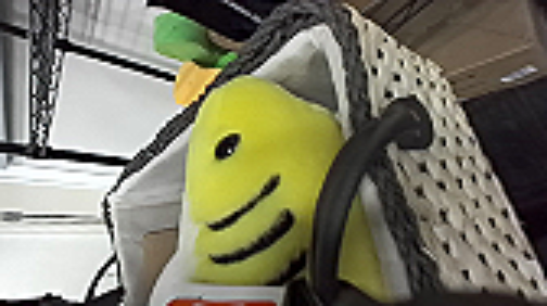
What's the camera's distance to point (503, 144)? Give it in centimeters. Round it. 74 centimeters.
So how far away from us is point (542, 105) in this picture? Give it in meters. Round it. 0.69 meters.
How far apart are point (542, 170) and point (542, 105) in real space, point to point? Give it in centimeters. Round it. 16 centimeters.
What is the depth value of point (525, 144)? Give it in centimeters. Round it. 70 centimeters.
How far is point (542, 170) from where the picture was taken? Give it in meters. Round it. 0.67 meters.
